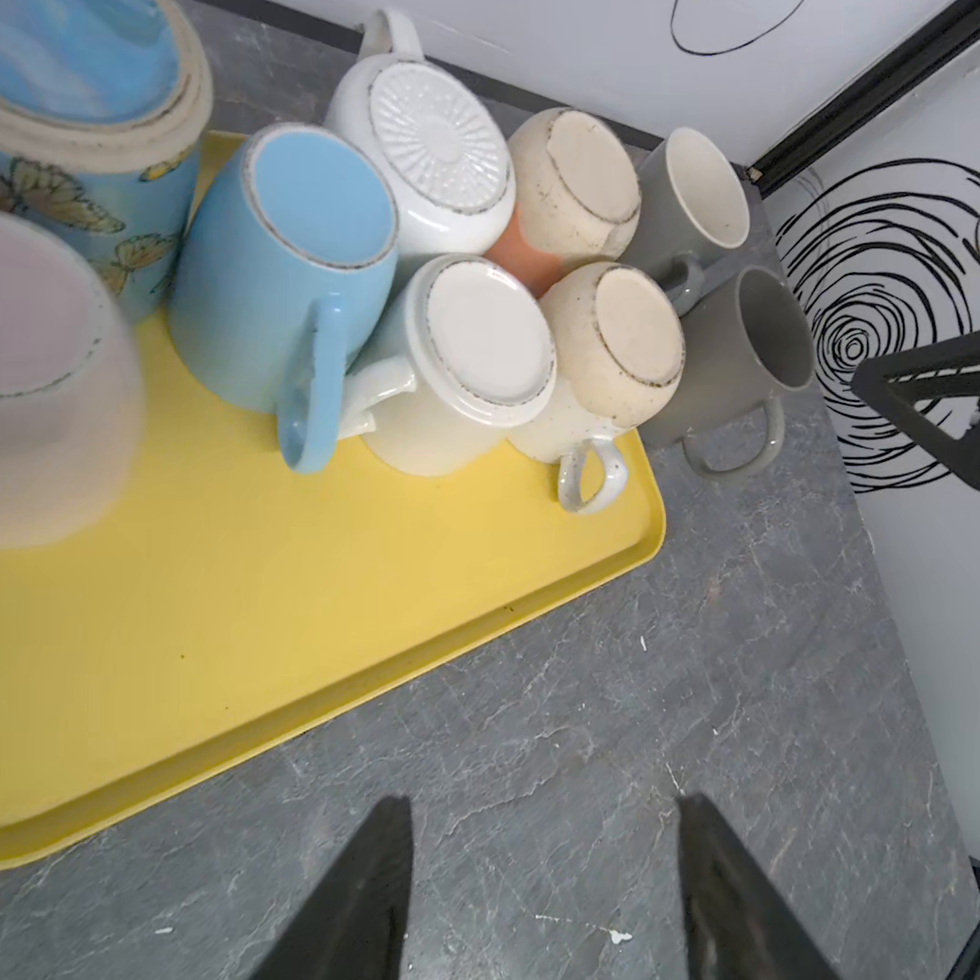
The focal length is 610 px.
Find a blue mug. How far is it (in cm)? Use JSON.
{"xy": [289, 246], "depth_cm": 21.2}
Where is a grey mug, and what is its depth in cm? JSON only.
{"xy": [730, 347], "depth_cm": 36.3}
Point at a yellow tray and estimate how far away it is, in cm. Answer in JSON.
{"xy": [65, 677], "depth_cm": 22.6}
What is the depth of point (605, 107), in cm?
55.2
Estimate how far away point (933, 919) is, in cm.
50.5
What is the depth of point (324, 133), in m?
0.230
